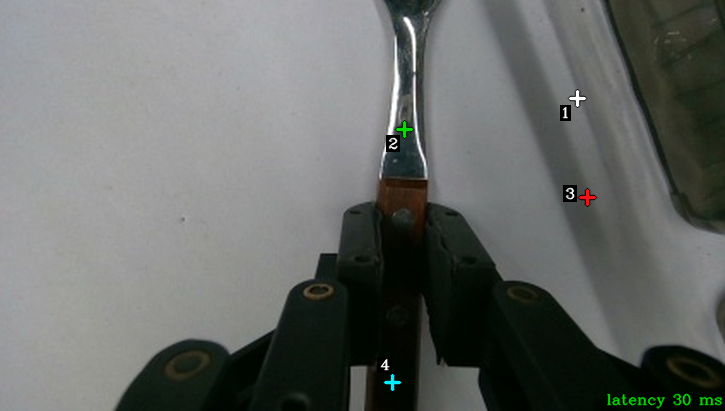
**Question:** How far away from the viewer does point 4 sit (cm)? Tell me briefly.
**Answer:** Looks like 8.9cm.

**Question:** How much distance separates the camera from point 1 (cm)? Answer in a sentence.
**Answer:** I'd say 10.0cm.

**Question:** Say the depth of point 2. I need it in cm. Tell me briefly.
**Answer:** 9.3cm.

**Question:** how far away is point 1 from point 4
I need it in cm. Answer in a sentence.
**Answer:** My estimate is 8.8cm.

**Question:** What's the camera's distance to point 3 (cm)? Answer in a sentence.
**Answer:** I'd say 10.4cm.

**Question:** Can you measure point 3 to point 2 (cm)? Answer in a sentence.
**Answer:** That's roughly 5.7cm.

